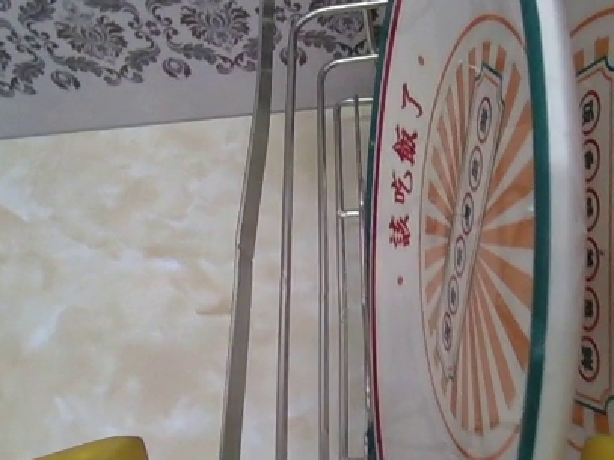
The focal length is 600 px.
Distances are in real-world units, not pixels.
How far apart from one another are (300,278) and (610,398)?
0.169 meters

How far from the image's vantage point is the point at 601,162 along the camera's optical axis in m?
0.153

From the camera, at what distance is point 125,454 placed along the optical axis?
8.7cm

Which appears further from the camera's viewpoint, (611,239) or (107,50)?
(107,50)

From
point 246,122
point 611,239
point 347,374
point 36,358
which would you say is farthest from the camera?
point 246,122

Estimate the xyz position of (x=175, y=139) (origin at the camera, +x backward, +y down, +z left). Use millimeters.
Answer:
(-341, -51, 73)

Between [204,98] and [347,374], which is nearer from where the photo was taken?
[347,374]

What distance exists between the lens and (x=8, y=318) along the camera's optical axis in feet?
1.042

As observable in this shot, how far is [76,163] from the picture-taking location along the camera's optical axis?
13.72 inches

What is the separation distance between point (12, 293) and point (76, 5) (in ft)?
0.497

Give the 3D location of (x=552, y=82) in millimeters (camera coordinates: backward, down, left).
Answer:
(-73, -19, -31)

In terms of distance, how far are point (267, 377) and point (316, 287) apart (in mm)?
48

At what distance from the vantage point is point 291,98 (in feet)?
0.907

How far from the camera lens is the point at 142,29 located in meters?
0.281

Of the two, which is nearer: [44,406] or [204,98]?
[44,406]

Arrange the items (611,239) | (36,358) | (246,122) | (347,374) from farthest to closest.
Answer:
(246,122)
(36,358)
(347,374)
(611,239)

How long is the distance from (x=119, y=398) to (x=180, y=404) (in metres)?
0.031

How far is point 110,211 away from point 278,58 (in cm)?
12.3

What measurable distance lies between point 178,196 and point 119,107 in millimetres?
60

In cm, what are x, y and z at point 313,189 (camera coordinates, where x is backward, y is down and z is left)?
(-31.2, -2.1, -0.4)

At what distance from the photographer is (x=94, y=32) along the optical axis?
28.4cm

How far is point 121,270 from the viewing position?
315 mm

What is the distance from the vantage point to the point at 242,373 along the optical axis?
279 millimetres
